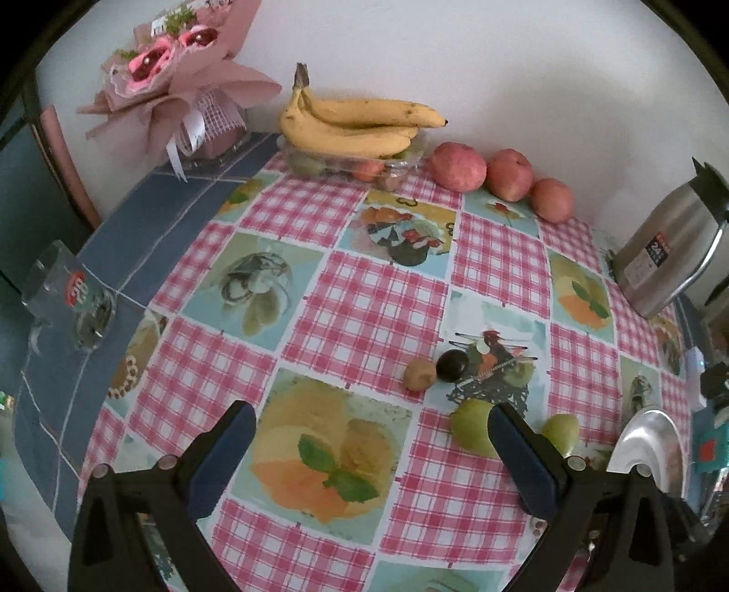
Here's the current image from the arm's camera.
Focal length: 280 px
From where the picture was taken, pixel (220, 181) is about 0.341 m away.
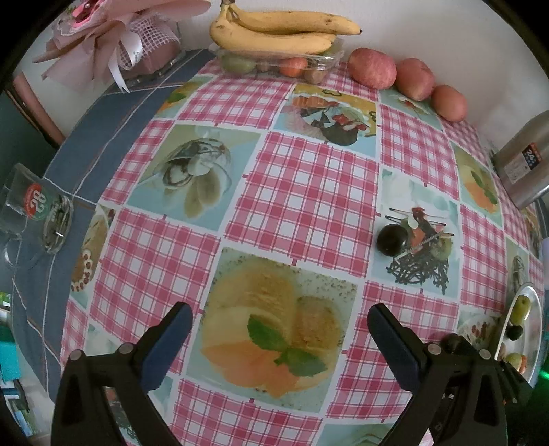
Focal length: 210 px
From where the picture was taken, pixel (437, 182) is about 0.195 m away.
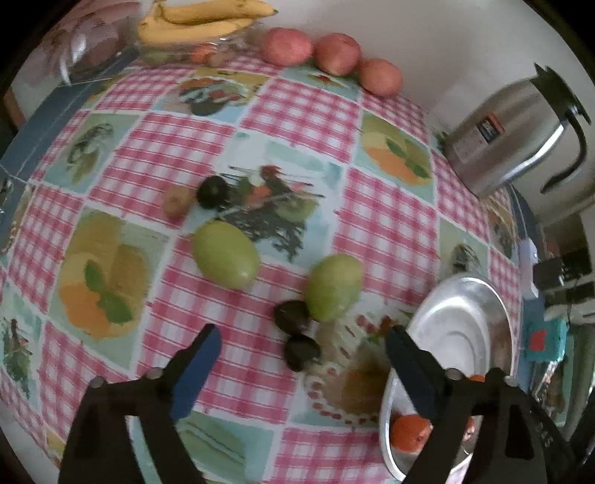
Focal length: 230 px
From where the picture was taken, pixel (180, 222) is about 0.169 m away.
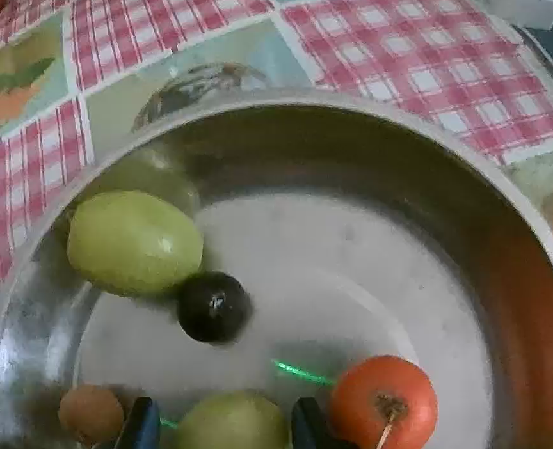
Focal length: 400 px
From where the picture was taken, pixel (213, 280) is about 0.135 m away.
